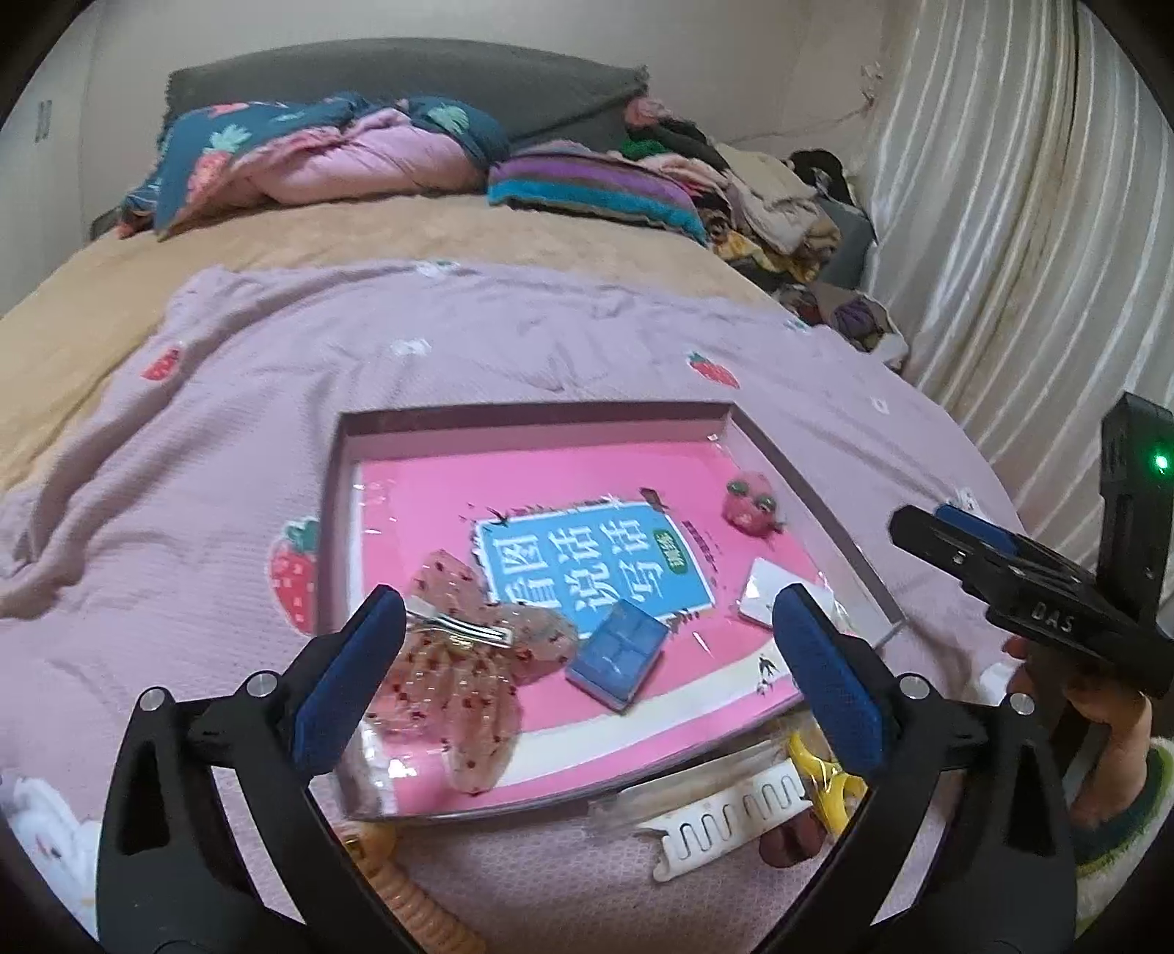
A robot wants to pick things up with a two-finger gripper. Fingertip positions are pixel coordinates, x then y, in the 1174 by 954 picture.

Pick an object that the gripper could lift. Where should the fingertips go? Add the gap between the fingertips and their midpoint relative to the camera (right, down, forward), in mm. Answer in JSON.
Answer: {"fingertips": [[566, 630], [660, 688]], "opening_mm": 54, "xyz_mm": [13, 92, 203]}

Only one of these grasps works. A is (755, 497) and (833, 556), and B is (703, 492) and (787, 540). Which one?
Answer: B

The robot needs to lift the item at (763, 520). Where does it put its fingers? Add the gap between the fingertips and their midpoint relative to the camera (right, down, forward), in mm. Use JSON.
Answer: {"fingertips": [[701, 480], [794, 542]], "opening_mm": 81, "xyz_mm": [114, 30, 303]}

